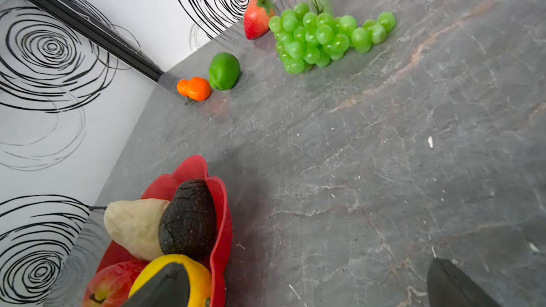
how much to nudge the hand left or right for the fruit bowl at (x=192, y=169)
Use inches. Left by 5.3 in.
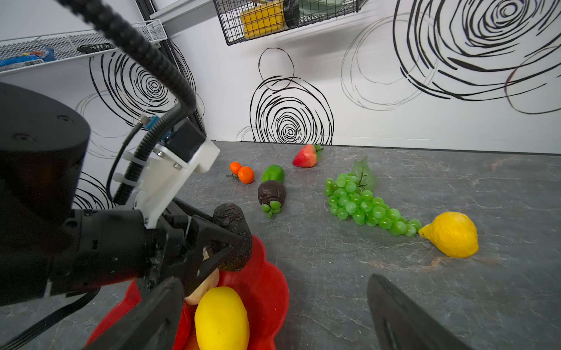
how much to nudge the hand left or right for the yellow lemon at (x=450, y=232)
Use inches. Right by 9.3 in.
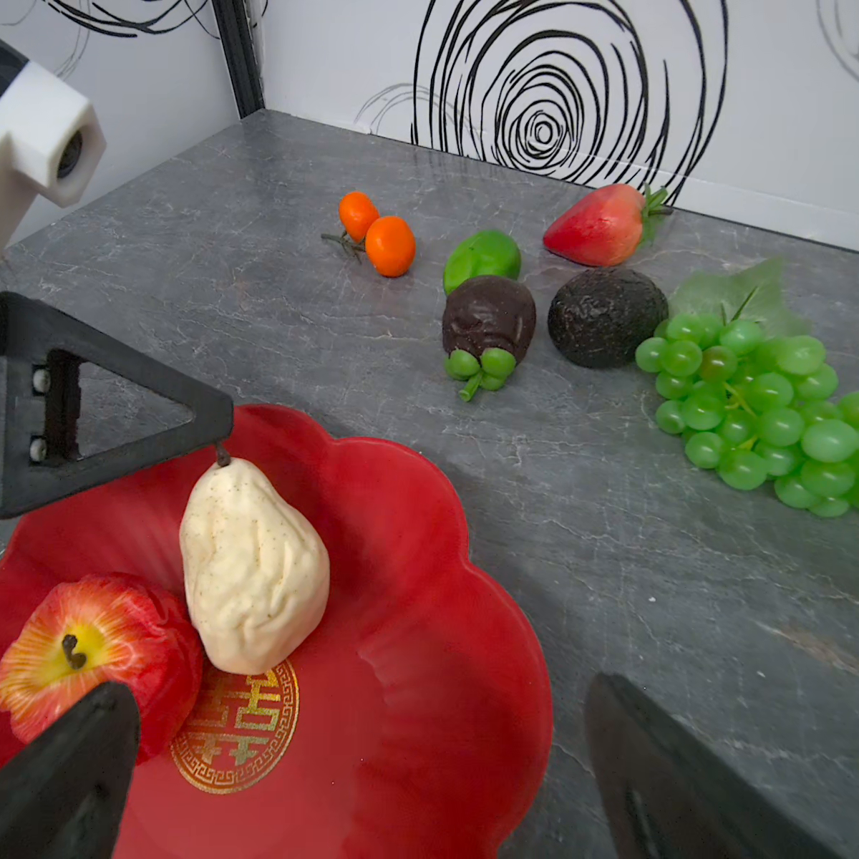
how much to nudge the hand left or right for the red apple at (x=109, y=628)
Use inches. Left by 3.6 in.
